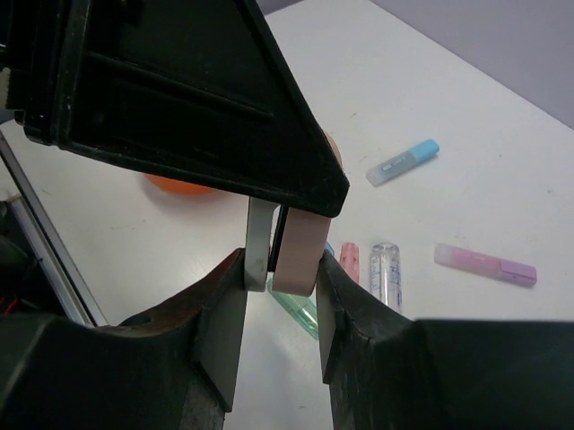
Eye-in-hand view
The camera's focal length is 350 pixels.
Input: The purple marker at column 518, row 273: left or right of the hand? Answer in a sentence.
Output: Compared with the jaws, the purple marker at column 518, row 273 is off to the right.
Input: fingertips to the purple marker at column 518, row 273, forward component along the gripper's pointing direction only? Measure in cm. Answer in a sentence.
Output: Projected onto the approach axis, the distance from the fingertips to the purple marker at column 518, row 273 comes to 12.7 centimeters.
